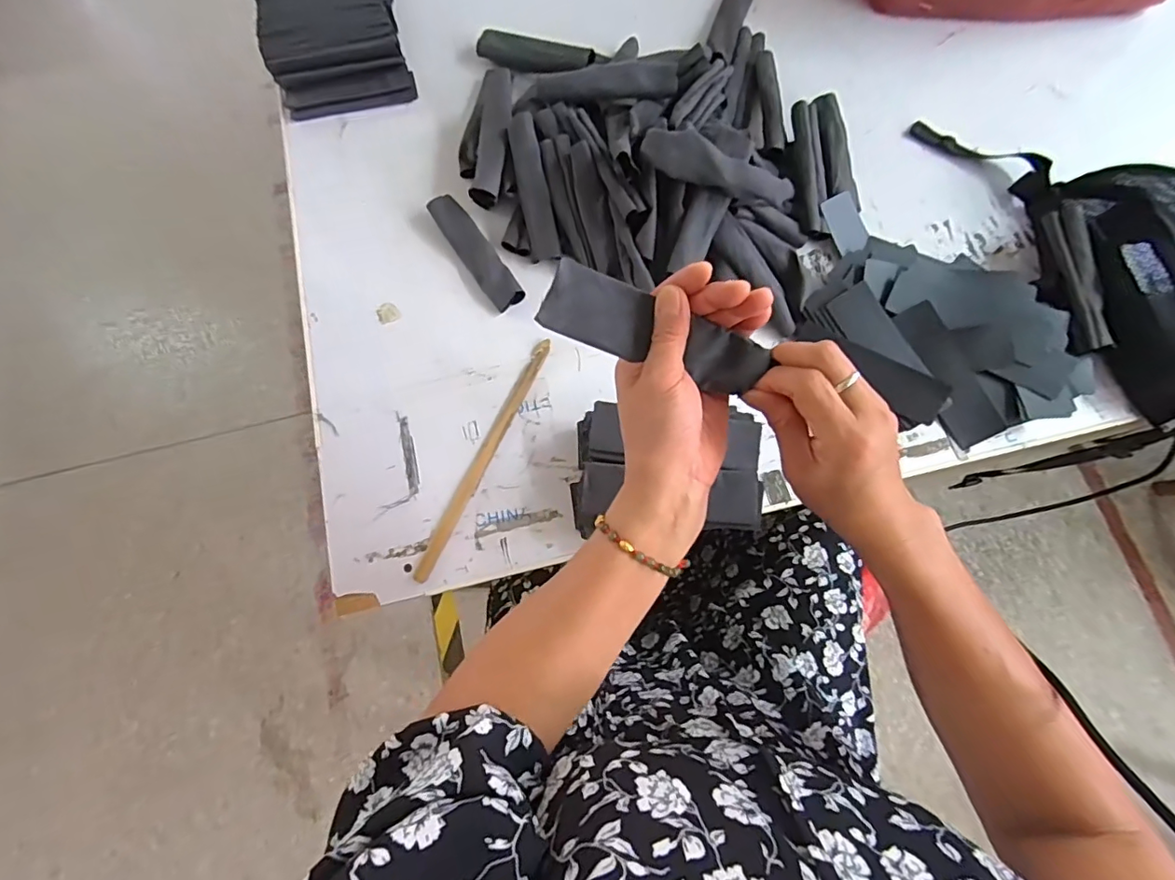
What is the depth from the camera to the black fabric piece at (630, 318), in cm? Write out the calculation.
Opposite edges: (548, 289), (758, 380)
Real span across the view ≈ 14.2 cm
Apparent span = √((758 − 548)² + (380 − 289)²) = 229 px
Focal length ≈ 530 px
Depth = focal length × real span ÷ apparent span = 530 × 14.2 ÷ 229 = 32.9 cm
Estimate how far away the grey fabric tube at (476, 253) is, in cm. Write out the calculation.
Opposite edges: (436, 197), (513, 305)
Real span across the view ≈ 14.6 cm
Apparent span = √((513 − 436)² + (305 − 197)²) = 133 px
Depth = focal length × real span ÷ apparent span = 530 × 14.6 ÷ 133 = 58.2 cm
